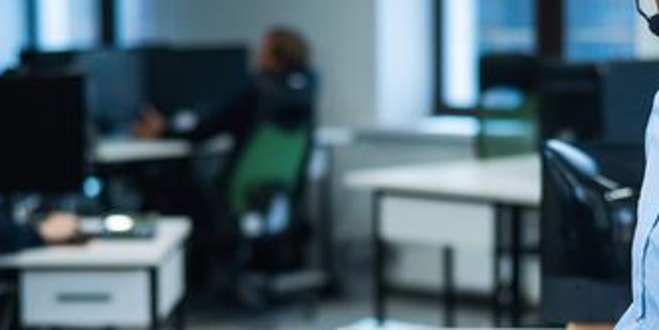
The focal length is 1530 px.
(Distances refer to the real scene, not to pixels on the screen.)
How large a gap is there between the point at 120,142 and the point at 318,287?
117 cm

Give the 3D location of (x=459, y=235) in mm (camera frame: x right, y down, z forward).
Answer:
(436, 236, 5127)

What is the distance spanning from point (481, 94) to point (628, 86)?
1.77m

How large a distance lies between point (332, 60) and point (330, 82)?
0.36 feet

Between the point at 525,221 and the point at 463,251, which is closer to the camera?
the point at 525,221

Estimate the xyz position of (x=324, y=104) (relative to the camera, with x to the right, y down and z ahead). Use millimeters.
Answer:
(-25, -308, 7800)

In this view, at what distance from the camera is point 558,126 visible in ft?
17.0

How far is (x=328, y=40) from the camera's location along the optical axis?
7.74 meters

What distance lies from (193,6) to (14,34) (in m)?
2.41

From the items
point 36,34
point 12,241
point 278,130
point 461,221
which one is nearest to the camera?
point 12,241

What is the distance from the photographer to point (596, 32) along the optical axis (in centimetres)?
726

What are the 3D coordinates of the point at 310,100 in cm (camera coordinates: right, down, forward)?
(-8, -28, 656)

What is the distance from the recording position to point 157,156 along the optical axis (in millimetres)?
6881

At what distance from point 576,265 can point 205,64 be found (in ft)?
15.9

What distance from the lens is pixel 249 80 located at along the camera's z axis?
23.2ft

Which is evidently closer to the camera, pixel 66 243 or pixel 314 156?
pixel 66 243

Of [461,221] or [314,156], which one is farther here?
[314,156]

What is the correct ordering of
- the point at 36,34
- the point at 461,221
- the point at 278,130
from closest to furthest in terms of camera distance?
the point at 461,221 → the point at 278,130 → the point at 36,34

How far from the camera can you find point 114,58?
24.3ft

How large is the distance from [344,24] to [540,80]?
99.3 inches

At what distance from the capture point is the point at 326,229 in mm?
7331

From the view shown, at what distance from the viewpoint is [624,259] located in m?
2.61

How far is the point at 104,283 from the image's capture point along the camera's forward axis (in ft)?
12.9
